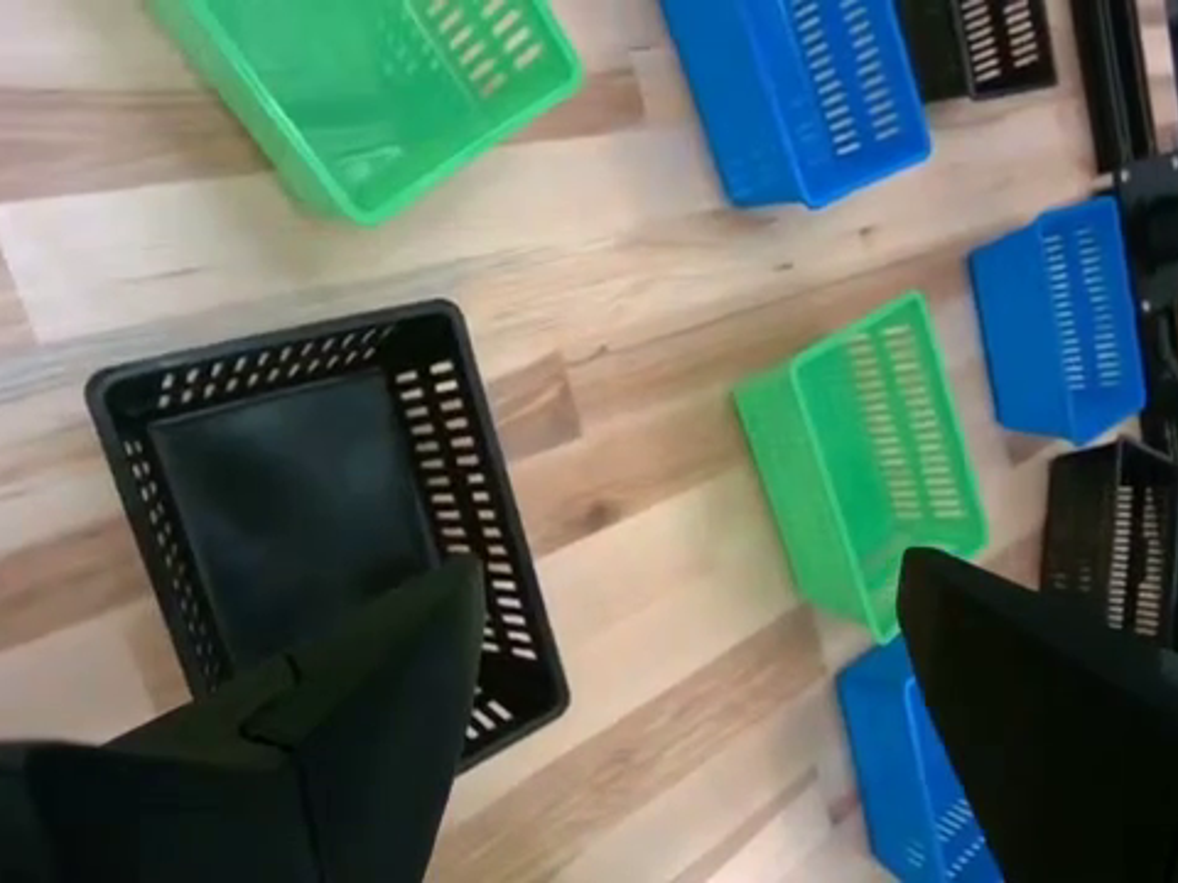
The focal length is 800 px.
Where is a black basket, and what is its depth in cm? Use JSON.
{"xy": [303, 450], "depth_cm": 29.0}
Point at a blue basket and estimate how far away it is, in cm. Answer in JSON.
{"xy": [793, 62], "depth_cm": 44.5}
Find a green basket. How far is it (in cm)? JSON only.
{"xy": [847, 413], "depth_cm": 47.1}
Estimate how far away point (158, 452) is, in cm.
26.1
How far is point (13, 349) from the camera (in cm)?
24.1
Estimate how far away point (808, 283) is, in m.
0.454
